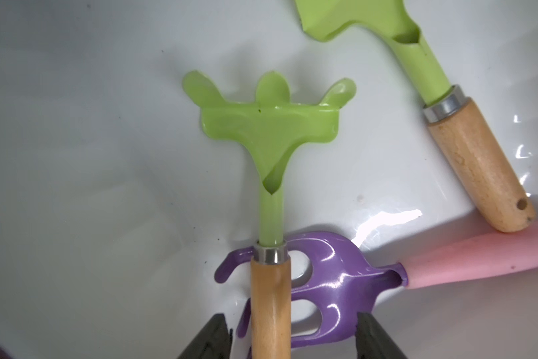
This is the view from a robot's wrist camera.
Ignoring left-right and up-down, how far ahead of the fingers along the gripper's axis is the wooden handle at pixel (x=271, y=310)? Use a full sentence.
Measured along the approach axis, the fingertips are short of the wooden handle at pixel (x=271, y=310) by 17 millimetres.

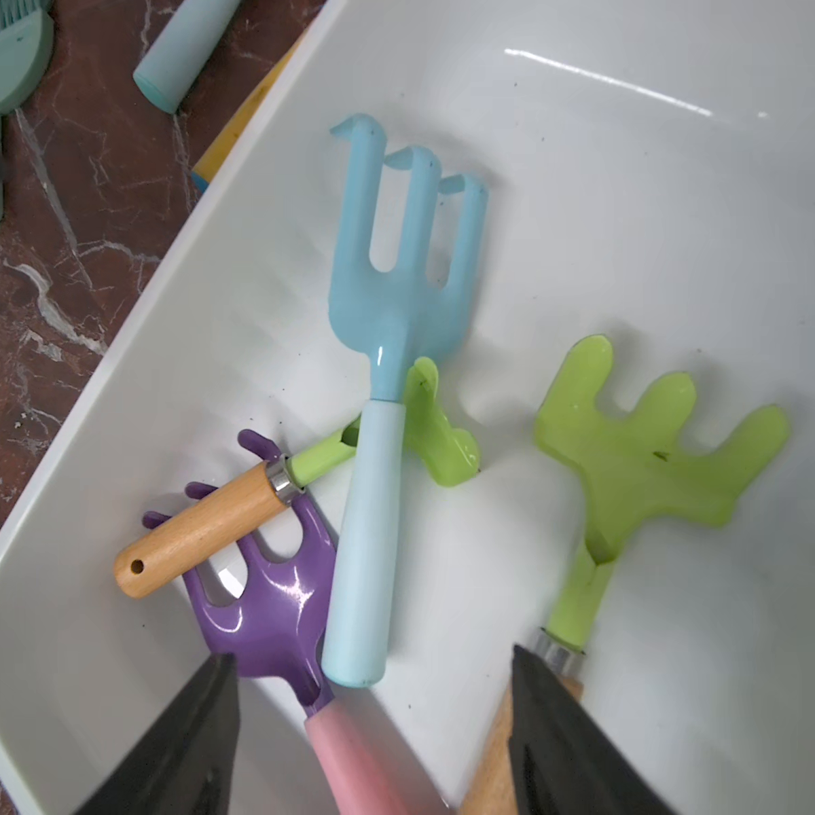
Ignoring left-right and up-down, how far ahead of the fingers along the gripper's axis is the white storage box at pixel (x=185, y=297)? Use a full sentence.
Measured along the approach axis, the fingertips are short of the white storage box at pixel (x=185, y=297) by 110 millimetres.

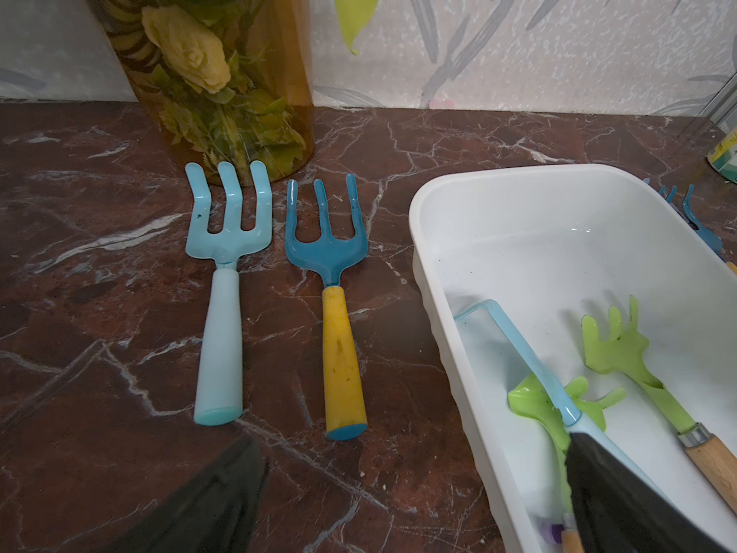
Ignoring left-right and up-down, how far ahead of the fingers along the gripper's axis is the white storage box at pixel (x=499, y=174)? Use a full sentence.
Measured along the approach axis, the fingertips are short of the white storage box at pixel (x=499, y=174) by 211 millimetres.

